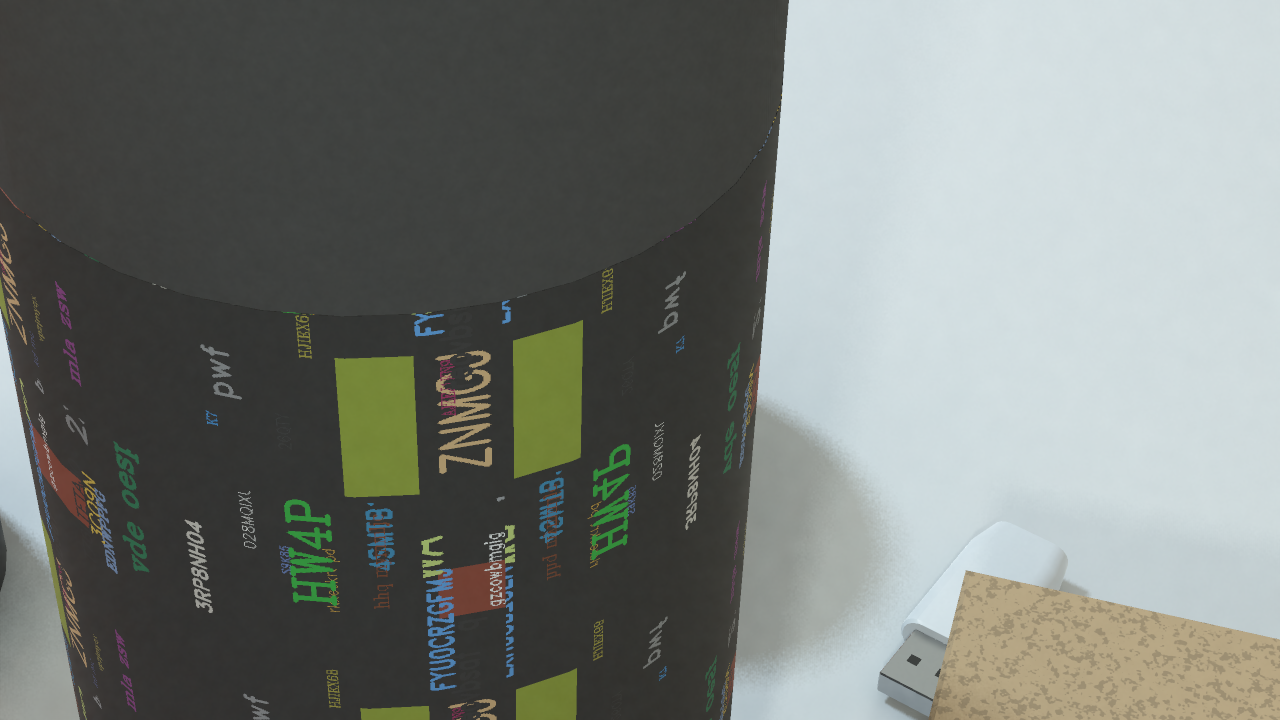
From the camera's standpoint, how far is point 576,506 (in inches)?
10.04

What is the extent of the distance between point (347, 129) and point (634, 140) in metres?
0.028

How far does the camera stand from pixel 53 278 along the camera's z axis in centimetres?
24.2

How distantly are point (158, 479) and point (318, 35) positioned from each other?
63 millimetres

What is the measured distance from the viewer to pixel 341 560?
252mm

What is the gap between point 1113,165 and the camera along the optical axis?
509 millimetres

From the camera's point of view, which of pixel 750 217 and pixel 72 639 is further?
pixel 72 639

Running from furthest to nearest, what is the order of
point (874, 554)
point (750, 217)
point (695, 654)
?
point (874, 554)
point (695, 654)
point (750, 217)

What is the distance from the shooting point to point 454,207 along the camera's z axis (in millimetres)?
223

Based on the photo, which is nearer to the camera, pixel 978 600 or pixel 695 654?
pixel 695 654

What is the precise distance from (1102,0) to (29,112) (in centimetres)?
37.2

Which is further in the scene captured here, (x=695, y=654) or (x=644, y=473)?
(x=695, y=654)

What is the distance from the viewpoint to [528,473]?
0.815 feet

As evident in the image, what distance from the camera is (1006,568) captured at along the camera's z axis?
410 millimetres

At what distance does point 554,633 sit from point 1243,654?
0.114 metres

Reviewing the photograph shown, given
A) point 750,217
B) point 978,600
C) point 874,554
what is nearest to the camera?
point 750,217

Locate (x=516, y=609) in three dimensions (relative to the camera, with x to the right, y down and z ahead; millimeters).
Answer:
(-13, 27, 261)

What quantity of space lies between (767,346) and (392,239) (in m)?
0.244

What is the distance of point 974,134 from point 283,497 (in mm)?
297

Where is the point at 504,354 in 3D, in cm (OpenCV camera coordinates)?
(-1.3, -0.1, 23.6)

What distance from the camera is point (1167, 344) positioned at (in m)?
0.467

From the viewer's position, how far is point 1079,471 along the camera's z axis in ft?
1.443

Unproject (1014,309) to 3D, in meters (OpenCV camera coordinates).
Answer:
(0.073, -0.010, 0.473)
